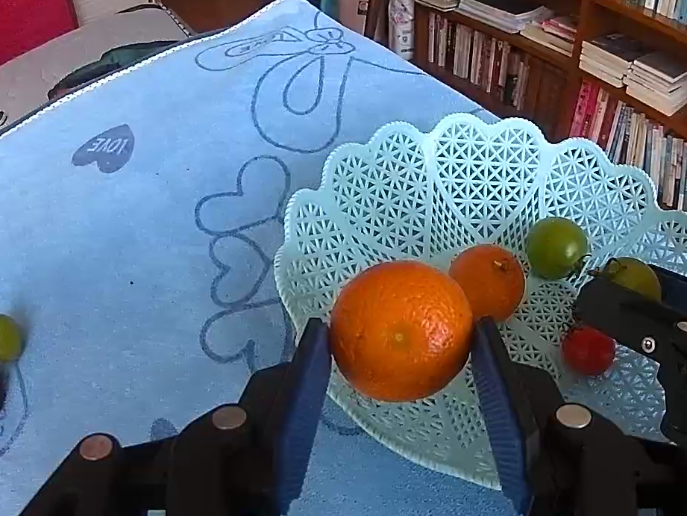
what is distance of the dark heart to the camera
~34.2 centimetres
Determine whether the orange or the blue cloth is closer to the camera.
the orange
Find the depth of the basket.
~28.1 centimetres
